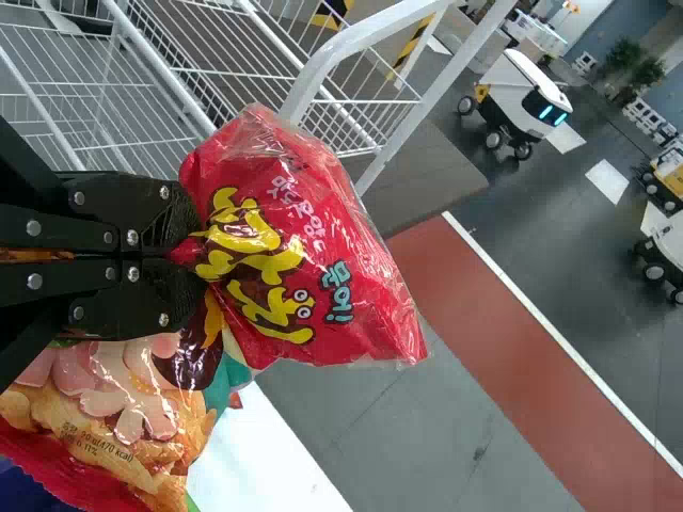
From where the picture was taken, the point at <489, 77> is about 3.8 metres away.
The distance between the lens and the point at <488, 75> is 3.8 metres.
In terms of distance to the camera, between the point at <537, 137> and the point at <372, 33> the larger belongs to the point at <537, 137>.
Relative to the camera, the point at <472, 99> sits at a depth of 4.0 metres.
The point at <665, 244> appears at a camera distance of 3.8 metres.
